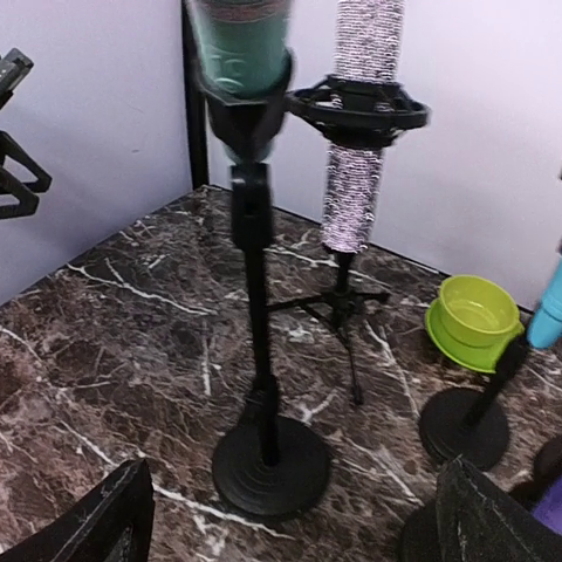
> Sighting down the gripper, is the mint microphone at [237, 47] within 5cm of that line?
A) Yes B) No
B) No
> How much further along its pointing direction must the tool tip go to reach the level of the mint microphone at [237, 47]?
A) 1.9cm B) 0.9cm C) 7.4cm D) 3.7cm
C) 7.4cm
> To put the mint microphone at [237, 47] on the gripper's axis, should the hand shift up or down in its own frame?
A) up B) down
A) up
